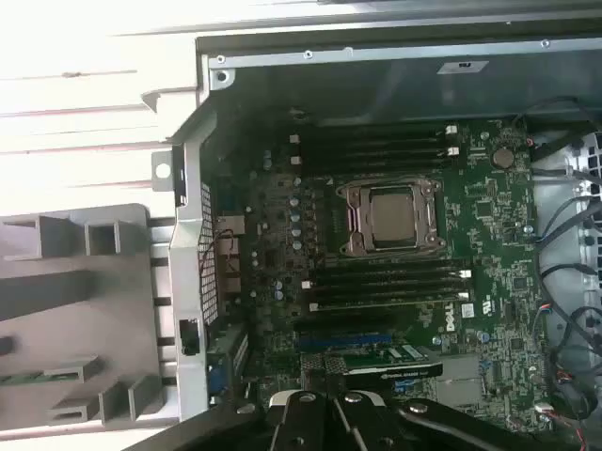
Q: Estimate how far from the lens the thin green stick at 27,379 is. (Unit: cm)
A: The depth is 35.0 cm.
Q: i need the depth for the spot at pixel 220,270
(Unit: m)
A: It's 0.330 m away.
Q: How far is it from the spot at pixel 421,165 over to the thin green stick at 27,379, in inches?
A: About 16.8 in, straight-line.
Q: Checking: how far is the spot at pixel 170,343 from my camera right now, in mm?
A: About 369 mm from the camera.
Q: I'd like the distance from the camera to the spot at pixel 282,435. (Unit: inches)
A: It's 3.5 in away.
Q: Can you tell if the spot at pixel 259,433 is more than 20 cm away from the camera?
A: no
